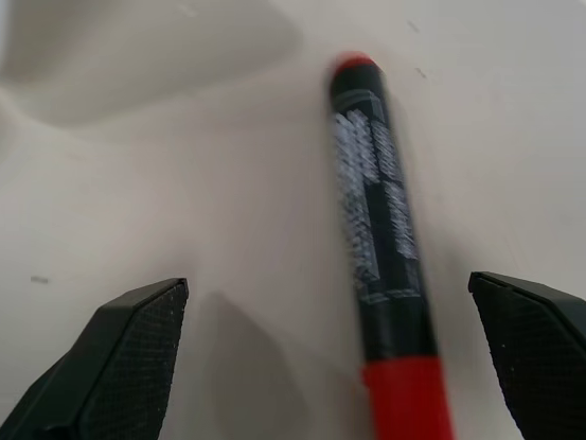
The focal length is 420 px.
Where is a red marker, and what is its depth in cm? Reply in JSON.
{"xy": [402, 375], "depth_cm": 9.2}
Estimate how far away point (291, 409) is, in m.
0.096
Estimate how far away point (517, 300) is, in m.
0.081
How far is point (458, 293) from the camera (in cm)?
10.8
